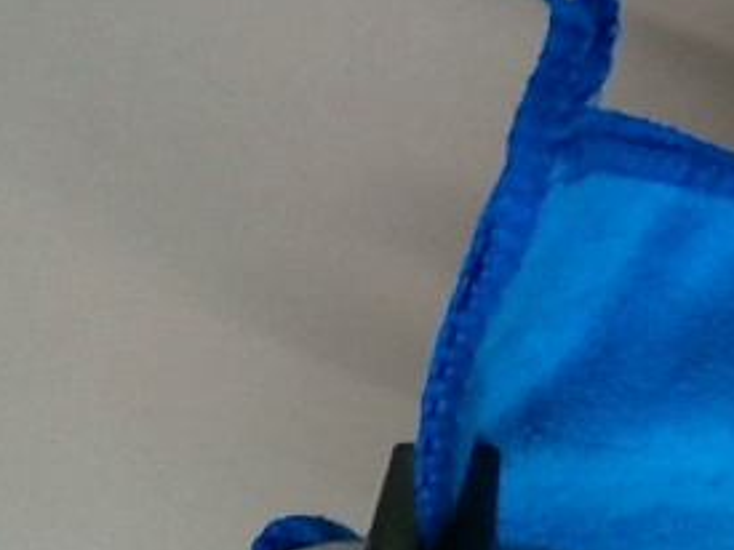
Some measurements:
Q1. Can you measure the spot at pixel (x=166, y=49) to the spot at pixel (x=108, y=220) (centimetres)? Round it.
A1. 7 cm.

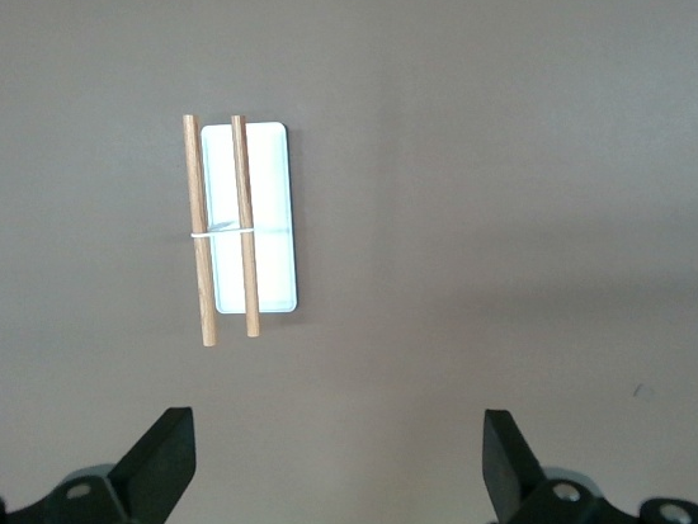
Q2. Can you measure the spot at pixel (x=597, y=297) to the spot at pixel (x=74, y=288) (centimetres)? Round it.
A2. 69 cm.

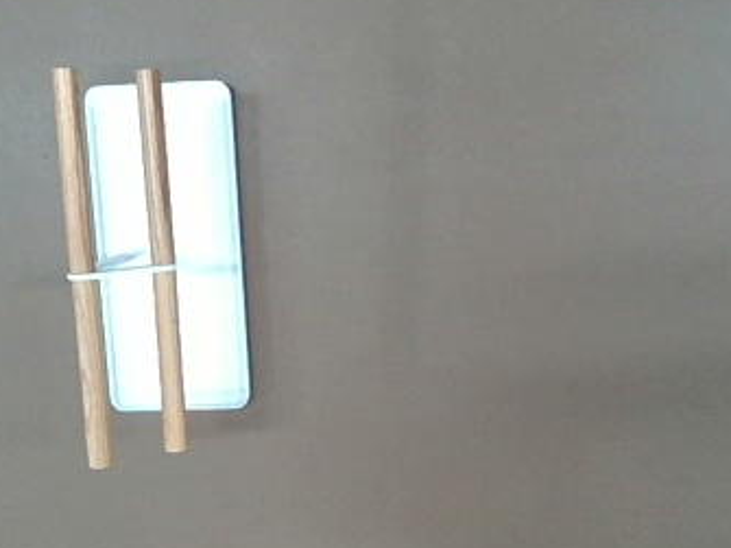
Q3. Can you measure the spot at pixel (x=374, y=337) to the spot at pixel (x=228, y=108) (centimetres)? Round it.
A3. 20 cm.

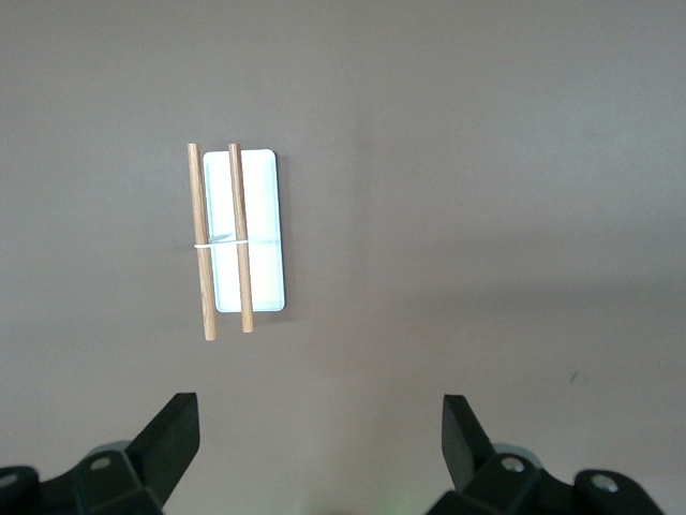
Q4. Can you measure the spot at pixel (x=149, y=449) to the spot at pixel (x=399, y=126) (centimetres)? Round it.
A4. 56 cm.

